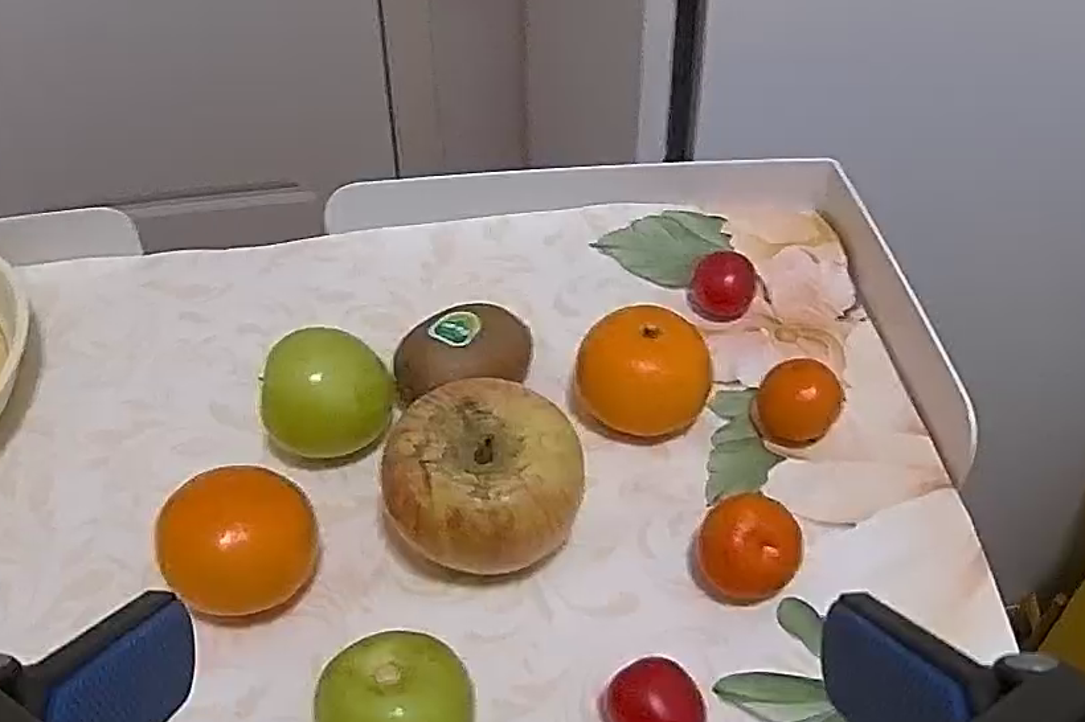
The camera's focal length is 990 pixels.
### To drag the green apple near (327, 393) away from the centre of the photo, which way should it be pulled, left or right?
Left

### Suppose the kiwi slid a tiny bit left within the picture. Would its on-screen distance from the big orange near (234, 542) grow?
No

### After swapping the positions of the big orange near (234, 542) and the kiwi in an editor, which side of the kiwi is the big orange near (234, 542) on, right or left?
Right

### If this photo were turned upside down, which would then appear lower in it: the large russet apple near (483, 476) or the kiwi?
The kiwi

